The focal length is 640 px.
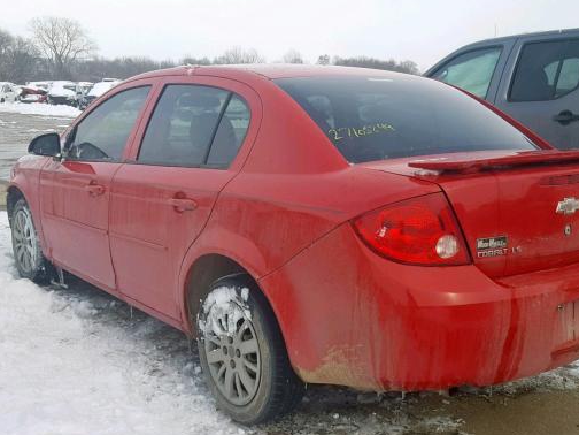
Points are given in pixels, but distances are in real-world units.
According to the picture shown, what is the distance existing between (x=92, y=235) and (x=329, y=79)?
174cm

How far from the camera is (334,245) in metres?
2.25

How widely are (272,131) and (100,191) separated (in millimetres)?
1420

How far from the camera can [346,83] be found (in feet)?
10.2

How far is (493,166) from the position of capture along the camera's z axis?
2.26 metres

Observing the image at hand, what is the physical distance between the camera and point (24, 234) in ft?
16.4

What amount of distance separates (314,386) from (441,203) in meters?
1.41

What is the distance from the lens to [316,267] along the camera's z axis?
232cm

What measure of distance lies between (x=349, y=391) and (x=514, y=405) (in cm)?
78

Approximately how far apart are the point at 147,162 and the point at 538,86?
345 cm

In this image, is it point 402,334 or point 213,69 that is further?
point 213,69

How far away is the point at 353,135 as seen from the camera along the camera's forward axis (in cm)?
268

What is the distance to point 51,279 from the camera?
487 centimetres

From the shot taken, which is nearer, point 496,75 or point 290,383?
point 290,383

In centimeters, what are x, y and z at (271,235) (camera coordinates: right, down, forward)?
(-7, 7, 251)

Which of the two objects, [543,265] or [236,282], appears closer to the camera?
[543,265]

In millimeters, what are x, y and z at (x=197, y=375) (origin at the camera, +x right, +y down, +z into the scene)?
(-486, 831, 3357)

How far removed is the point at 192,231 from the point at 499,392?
167 centimetres

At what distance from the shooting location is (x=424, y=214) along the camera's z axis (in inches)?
85.1

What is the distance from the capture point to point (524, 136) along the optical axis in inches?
125

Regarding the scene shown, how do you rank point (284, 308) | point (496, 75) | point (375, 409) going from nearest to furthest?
point (284, 308) → point (375, 409) → point (496, 75)

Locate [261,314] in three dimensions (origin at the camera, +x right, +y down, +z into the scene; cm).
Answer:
(-12, 40, 263)

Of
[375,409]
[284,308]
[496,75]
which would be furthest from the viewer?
[496,75]
